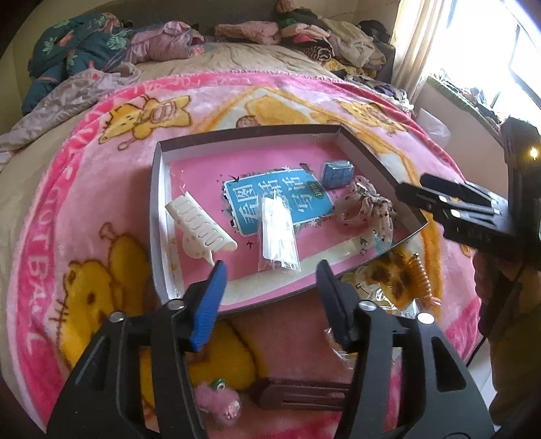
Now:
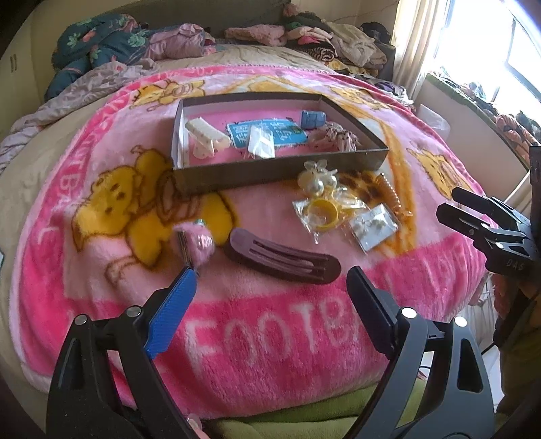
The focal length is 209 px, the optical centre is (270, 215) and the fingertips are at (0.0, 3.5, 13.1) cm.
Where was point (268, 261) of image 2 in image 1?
[301, 406]
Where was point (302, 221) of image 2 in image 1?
[334, 351]
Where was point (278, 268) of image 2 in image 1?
[311, 407]
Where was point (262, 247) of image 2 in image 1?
[293, 393]
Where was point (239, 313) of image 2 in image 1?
out of view
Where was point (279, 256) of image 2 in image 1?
[312, 396]
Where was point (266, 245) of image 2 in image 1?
[298, 391]
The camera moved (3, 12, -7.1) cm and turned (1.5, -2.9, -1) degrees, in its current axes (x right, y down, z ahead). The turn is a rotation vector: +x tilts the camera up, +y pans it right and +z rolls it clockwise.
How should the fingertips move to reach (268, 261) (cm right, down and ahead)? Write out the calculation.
Same point in image 1: (301, 406)
Lens distortion: too large to triangulate
Estimated depth ~ 18.3 cm
Right of the camera = (x - centre x) * depth / focal length = (268 - 270) * 18.3 / 209 = -0.2 cm
Down from the camera = (y - centre y) * depth / focal length = (261 - 215) * 18.3 / 209 = 4.0 cm
Offset = (right, down, depth) - fingertips = (-0.2, 4.0, 18.3) - (0.0, 3.5, 13.1) = (-0.2, 0.5, 5.2) cm
Between the fingers? no
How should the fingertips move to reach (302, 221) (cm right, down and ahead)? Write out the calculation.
Same point in image 1: (334, 351)
Lens distortion: too large to triangulate
Estimated depth ~ 21.5 cm
Right of the camera = (x - centre x) * depth / focal length = (302 - 270) * 21.5 / 209 = 3.3 cm
Down from the camera = (y - centre y) * depth / focal length = (221 - 215) * 21.5 / 209 = 0.6 cm
Offset = (right, down, depth) - fingertips = (3.3, 0.6, 21.5) - (0.0, 3.5, 13.1) = (3.3, -2.9, 8.4) cm
Between the fingers? no
